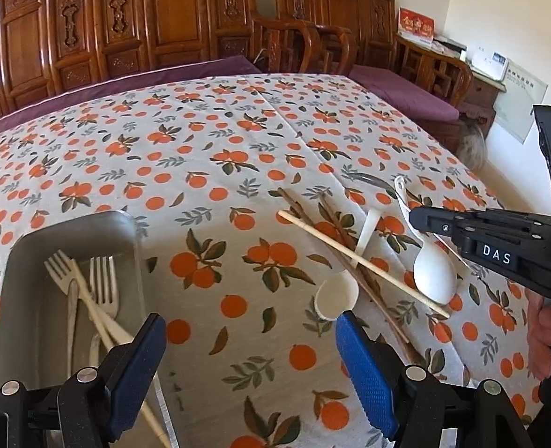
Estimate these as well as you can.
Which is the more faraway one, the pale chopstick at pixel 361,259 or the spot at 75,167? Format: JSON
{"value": "spot at 75,167"}

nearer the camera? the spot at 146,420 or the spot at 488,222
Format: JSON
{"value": "spot at 146,420"}

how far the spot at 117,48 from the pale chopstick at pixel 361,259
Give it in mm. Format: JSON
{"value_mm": 1254}

